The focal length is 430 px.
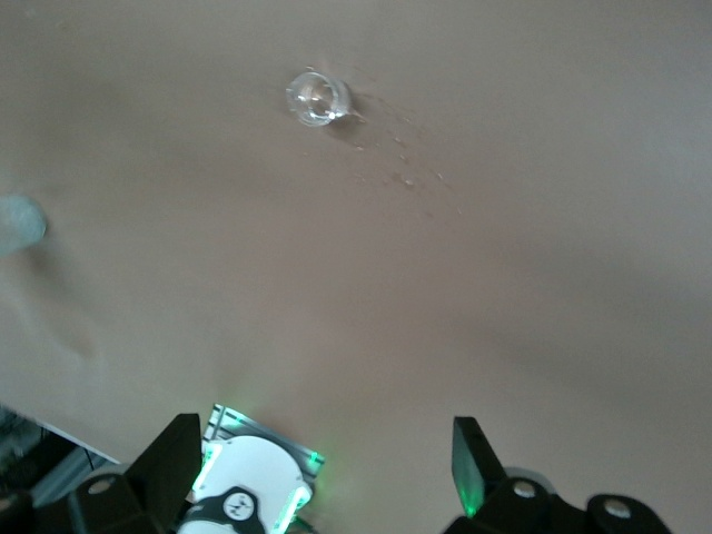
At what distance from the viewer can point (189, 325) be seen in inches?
25.19

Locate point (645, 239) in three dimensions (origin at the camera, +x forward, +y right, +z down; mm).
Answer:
(450, 303, -31)

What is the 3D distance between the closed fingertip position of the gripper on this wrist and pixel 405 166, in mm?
364

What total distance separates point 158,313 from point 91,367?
203 mm

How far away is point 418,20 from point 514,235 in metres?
0.244

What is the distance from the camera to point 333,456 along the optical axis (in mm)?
679

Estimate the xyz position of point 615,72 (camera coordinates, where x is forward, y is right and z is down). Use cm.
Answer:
(39.9, 24.1, -18.3)

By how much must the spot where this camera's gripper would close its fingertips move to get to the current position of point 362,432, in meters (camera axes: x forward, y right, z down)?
(0.482, 0.016, 0.186)

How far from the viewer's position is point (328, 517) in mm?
741

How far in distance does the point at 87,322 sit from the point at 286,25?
55.1 cm

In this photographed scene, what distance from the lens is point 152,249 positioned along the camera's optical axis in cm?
60.1

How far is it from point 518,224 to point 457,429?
377 millimetres

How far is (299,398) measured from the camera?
2.124 ft

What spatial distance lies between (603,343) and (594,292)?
0.069 m

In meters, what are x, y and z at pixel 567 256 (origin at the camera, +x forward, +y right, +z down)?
(0.475, 0.232, -0.014)

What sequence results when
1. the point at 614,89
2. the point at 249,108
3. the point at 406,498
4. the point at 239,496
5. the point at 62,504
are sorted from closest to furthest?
the point at 62,504
the point at 614,89
the point at 249,108
the point at 239,496
the point at 406,498

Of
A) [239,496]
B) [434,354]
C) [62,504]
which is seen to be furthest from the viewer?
[239,496]

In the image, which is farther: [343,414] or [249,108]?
[343,414]

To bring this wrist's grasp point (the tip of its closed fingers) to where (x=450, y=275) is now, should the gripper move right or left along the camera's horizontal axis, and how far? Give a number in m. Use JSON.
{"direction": "right", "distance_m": 0.120}

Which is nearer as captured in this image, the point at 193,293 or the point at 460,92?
the point at 460,92

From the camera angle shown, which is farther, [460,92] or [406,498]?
[406,498]

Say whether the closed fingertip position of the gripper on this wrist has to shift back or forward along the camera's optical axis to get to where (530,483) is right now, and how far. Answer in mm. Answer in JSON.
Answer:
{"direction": "back", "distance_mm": 58}

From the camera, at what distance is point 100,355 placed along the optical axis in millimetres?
710

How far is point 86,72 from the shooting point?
52.0 centimetres

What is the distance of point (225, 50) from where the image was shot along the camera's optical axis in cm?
47.2

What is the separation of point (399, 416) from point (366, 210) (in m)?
0.305

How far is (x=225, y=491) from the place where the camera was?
611 mm
